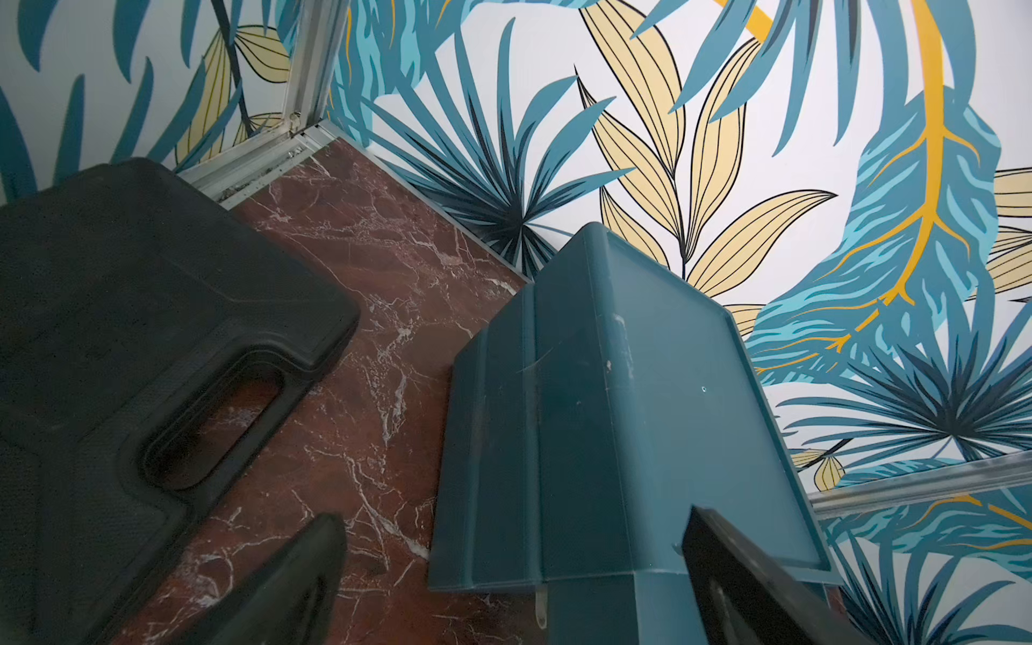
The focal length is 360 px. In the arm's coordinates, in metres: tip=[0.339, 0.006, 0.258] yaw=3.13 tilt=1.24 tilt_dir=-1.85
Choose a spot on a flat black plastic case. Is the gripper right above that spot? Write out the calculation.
Flat black plastic case: at (140, 307)
Going straight down, the gripper lands at: (325, 583)
Error right in the picture ≈ -0.143 m
Error up in the picture ≈ 0.122 m
Picture right, in the arm's axes = (cos(yaw), sin(yaw)) = (cos(3.13), sin(3.13)) = (-1.000, 0.012)
Picture up, in the arm's axes = (-sin(yaw), cos(yaw)) = (-0.012, -1.000)
Move = error right * picture right + error up * picture up = -0.143 * (-1.000, 0.012) + 0.122 * (-0.012, -1.000) = (0.142, -0.124) m
New position = tip + move = (0.339, 0.006) + (0.142, -0.124) = (0.481, -0.118) m
Distance to move = sqrt(0.142^2 + (-0.124)^2) = 0.189 m
Lined up (within 0.02 m)? 0.189 >= 0.02, so no
